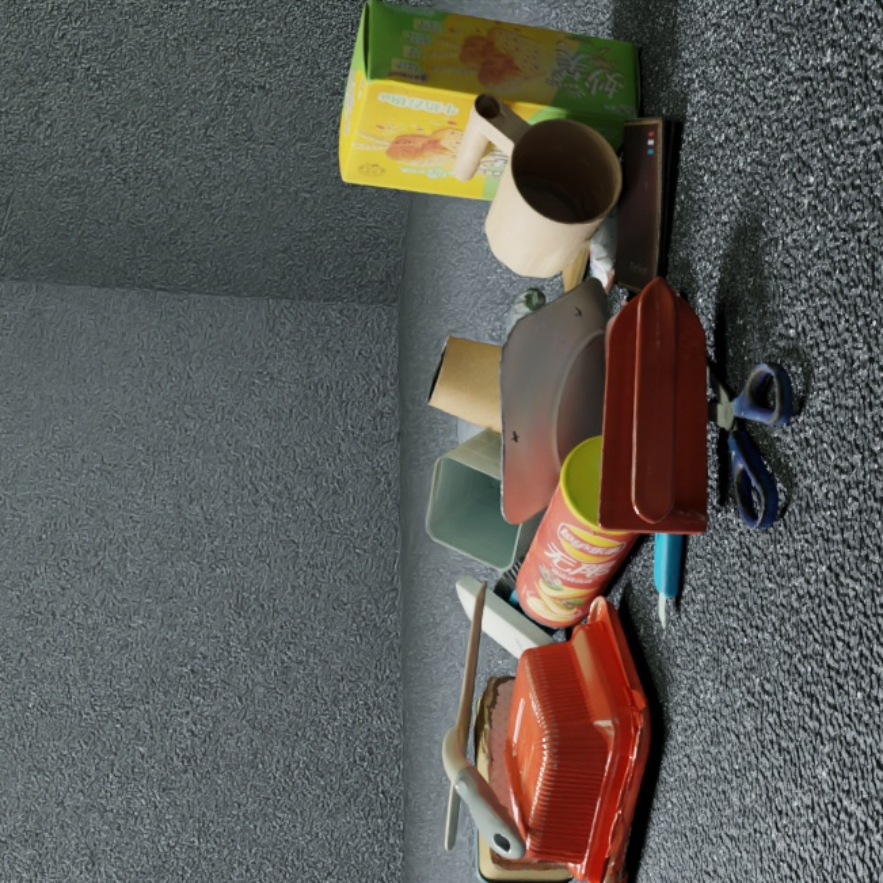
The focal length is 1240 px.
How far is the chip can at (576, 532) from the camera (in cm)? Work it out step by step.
Opposite edges: (600, 436), (527, 617)
Physical span across the line of sight ≈ 14.4 cm
Apparent span = sqrt((600 - 527)^2 + (617 - 436)^2) = 195 px
Distance from the camera = focal length * physical span / apparent span = 1240 * 14.4 / 195 = 91.6 cm
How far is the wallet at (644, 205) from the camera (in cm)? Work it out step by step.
Opposite edges: (646, 118), (635, 292)
Physical span across the line of sight ≈ 12.4 cm
Apparent span = sqrt((646 - 635)^2 + (292 - 118)^2) = 174 px
Distance from the camera = focal length * physical span / apparent span = 1240 * 12.4 / 174 = 88.4 cm
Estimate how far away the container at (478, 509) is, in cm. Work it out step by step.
Opposite edges: (489, 430), (489, 567)
Physical span across the line of sight ≈ 12.2 cm
Apparent span = 567 - 430 = 137 px
Distance from the camera = focal length * physical span / apparent span = 1240 * 12.2 / 137 = 110.4 cm
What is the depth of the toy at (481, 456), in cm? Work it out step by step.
Opposite edges: (517, 298), (512, 570)
Physical span across the line of sight ≈ 26.5 cm
Apparent span = sqrt((517 - 512)^2 + (570 - 298)^2) = 272 px
Distance from the camera = focal length * physical span / apparent span = 1240 * 26.5 / 272 = 120.8 cm
